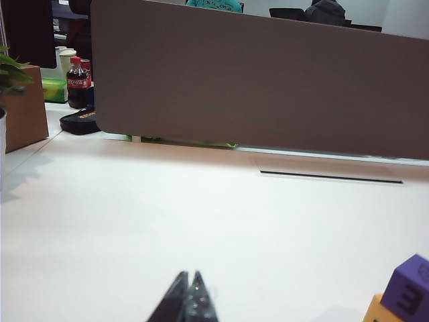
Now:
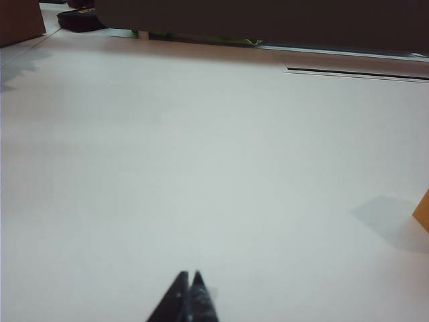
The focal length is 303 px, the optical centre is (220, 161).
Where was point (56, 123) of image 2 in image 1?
[55, 234]
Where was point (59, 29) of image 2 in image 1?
[60, 131]
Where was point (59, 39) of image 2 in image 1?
[60, 142]
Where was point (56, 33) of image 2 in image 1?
[58, 135]
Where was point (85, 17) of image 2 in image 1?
[85, 122]
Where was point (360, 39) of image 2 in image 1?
[322, 145]
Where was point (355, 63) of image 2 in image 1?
[319, 165]
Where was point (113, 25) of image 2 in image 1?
[110, 130]
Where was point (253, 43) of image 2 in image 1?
[232, 145]
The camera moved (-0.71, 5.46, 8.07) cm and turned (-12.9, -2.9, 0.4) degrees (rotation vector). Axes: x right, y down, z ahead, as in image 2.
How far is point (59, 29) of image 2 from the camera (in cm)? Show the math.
Same point in image 1: (60, 131)
Lens distortion: small
Corrected for the turn = (60, 131) rotated by (12.9, 2.9, -0.4) degrees = (72, 62)
Disparity in y = 62 - 29 = 33 px
Pixels from centre = 62 - 161 = -99 px
Depth = (focal length × move down - pixels from centre × move ahead) / disparity = (303 × 5.46 - (-99) × 8.07) / 33 = (1654.38 - (-798.93)) / 33 = 2453.31 / 33 = 74.3 cm
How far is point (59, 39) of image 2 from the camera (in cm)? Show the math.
Same point in image 1: (60, 142)
Lens distortion: small
Corrected for the turn = (60, 142) rotated by (12.9, 2.9, -0.4) degrees = (73, 74)
Disparity in y = 74 - 39 = 35 px
Pixels from centre = 74 - 161 = -87 px
Depth = (focal length × move down - pixels from centre × move ahead) / disparity = (303 × 5.46 - (-87) × 8.07) / 35 = (1654.38 - (-702.09)) / 35 = 2356.47 / 35 = 67.3 cm
